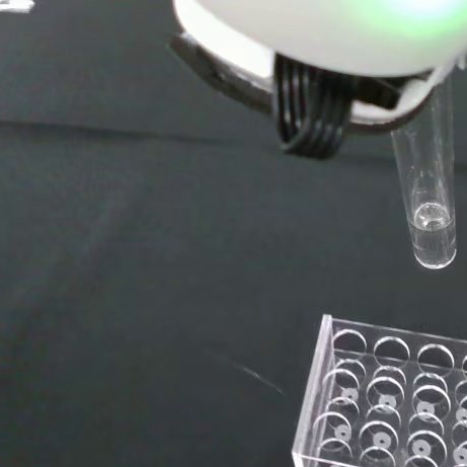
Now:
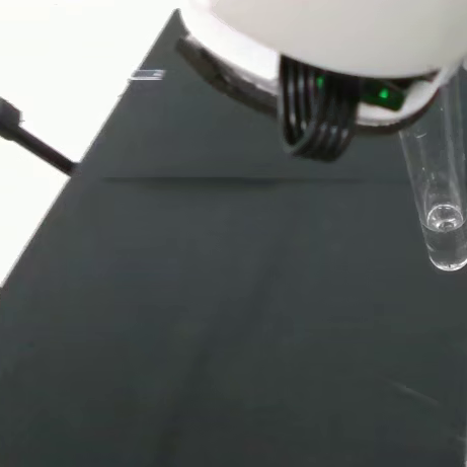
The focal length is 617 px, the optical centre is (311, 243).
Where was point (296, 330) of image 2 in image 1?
[134, 302]
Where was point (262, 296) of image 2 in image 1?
[103, 261]
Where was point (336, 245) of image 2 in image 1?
[195, 211]
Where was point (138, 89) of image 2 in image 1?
[2, 19]
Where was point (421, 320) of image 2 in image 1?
[273, 299]
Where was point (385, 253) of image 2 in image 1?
[246, 224]
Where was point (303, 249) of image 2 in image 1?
[157, 213]
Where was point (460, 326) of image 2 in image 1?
[313, 308]
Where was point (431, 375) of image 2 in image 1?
[273, 359]
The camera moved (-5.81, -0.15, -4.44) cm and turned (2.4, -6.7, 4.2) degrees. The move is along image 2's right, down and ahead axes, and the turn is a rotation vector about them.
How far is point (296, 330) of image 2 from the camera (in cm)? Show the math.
Match in image 1: (134, 302)
Lens distortion: small
With the camera's turn undone = (134, 302) rotated by (-2.4, 6.7, -4.2) degrees = (215, 336)
Shift in x = 215 - 296 = -81 px
Pixels from centre = 215 - 311 = -96 px
Depth = (focal length * move right - pixels from centre * move ahead) / shift = (617 * (-5.81) - (-96) * (-4.44)) / (-81) = (-3584.77 - 426.24) / (-81) = -4011.01 / (-81) = 49.5 cm
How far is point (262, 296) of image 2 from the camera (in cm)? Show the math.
Match in image 1: (103, 261)
Lens distortion: small
With the camera's turn undone = (103, 261) rotated by (-2.4, 6.7, -4.2) degrees = (183, 298)
Shift in x = 183 - 262 = -79 px
Pixels from centre = 183 - 311 = -128 px
Depth = (focal length * move right - pixels from centre * move ahead) / shift = (617 * (-5.81) - (-128) * (-4.44)) / (-79) = (-3584.77 - 568.32) / (-79) = -4153.09 / (-79) = 52.6 cm
